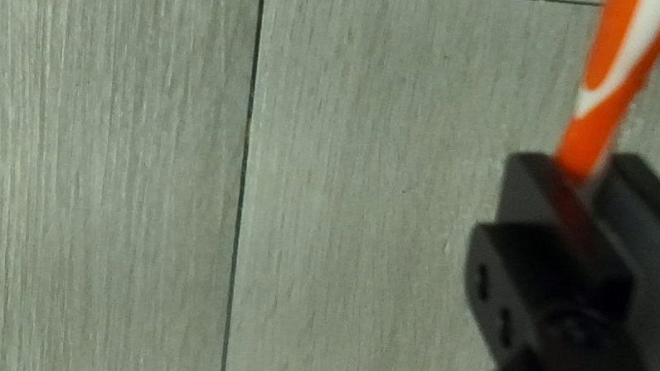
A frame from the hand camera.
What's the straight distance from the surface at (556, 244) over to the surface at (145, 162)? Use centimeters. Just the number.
23.0
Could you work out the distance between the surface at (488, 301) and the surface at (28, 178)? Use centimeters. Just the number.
24.0
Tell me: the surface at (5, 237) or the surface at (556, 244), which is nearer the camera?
surface at (556, 244)
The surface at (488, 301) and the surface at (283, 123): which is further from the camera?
surface at (283, 123)
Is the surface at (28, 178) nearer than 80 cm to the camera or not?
yes
